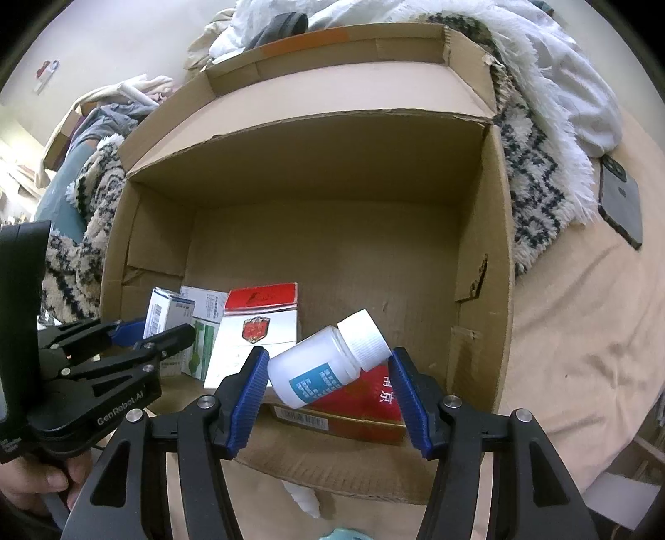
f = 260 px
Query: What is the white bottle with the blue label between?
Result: It is between the blue-padded jaws of the gripper.
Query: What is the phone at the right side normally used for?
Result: It is used for making calls, sending messages and running apps.
Query: Tell me how far into the scene point (x=203, y=185) sits, measured from the camera. Answer in centimeters. No need to be exact. Write numbers in words.
Result: Eighteen centimetres.
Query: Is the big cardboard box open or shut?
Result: Open
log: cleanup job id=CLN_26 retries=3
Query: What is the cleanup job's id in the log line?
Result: The cleanup job's id is CLN_26.
Query: What's the depth of the flat red carton at (x=366, y=401) in this frame (centimeters)? No need to be exact. Write numbers in words.
Result: Fourteen centimetres.
